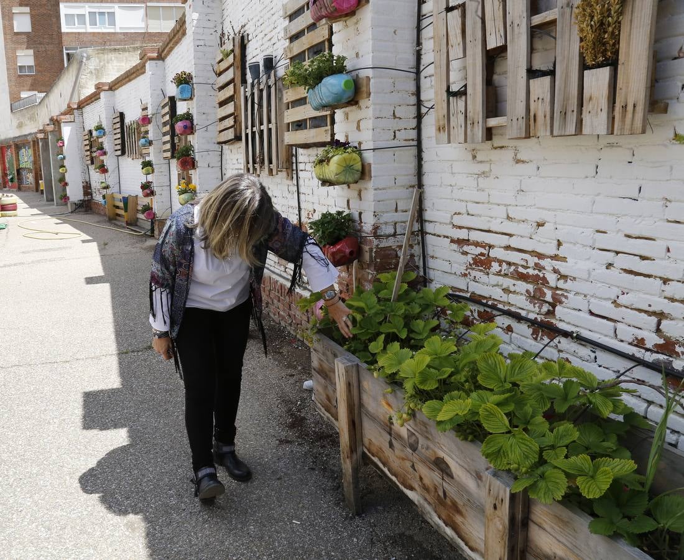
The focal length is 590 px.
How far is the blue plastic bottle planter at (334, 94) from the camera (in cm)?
398.2
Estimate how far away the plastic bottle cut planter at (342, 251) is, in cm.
411.7
